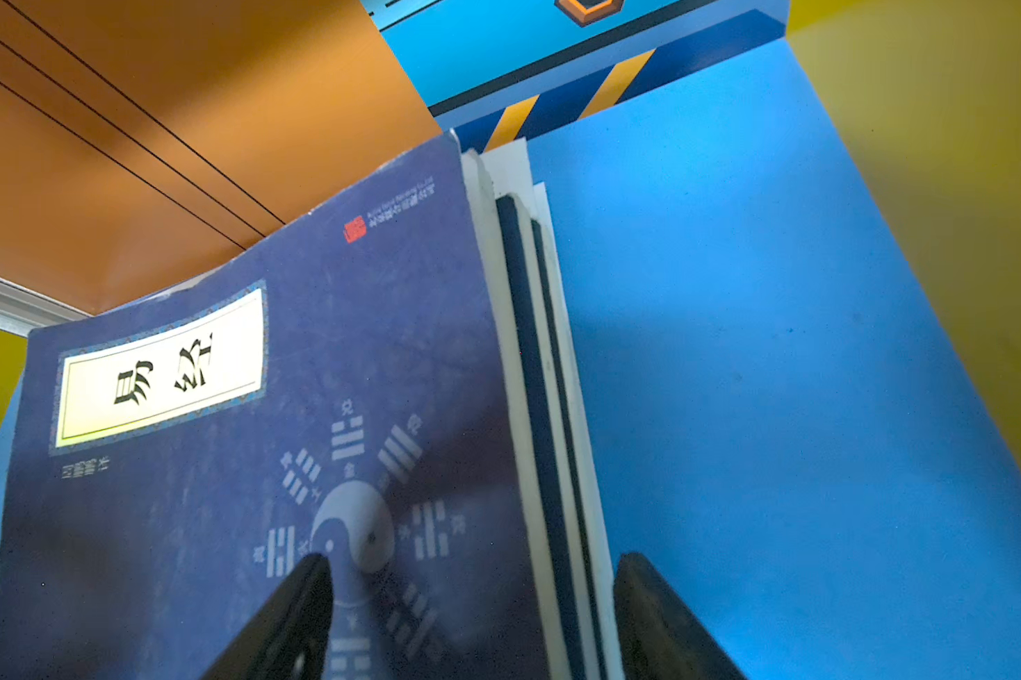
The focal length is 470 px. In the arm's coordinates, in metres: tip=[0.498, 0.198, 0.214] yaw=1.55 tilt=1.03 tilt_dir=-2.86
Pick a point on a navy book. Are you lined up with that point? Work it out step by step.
Navy book: at (288, 410)
Going straight down, the gripper lands at: (465, 577)
Error right in the image ≈ -0.050 m
Error up in the image ≈ 0.037 m
Image right, in the arm's axes = (cos(yaw), sin(yaw)) = (cos(1.55), sin(1.55)) = (0.021, 1.000)
Image up, in the arm's axes = (-sin(yaw), cos(yaw)) = (-1.000, 0.021)
Move = error right × image right + error up × image up = -0.050 × (0.021, 1.000) + 0.037 × (-1.000, 0.021) = (-0.038, -0.049) m
Target = tip + move = (0.498, 0.198) + (-0.038, -0.049) = (0.460, 0.149) m
Length of the move = √((-0.038)² + (-0.049)²) = 0.062 m
Lined up (within 0.02 m)? 0.062 ≥ 0.02, so no
